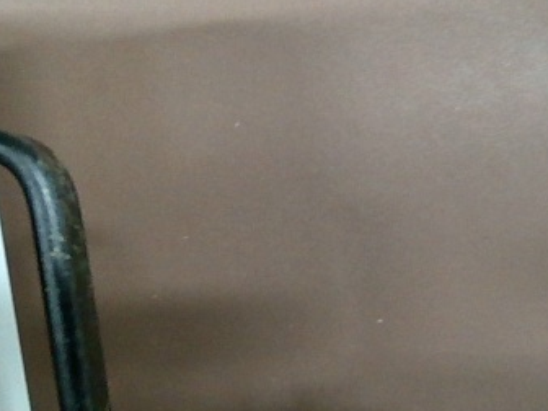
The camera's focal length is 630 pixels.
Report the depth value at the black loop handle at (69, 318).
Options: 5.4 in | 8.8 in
5.4 in
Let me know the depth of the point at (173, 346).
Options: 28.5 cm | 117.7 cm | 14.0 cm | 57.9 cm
28.5 cm
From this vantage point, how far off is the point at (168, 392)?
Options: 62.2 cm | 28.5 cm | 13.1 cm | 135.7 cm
28.5 cm
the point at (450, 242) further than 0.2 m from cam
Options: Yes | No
Yes
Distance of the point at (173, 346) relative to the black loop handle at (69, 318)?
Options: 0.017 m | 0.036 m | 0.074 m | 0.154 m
0.154 m
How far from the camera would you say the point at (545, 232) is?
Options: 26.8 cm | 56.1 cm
26.8 cm
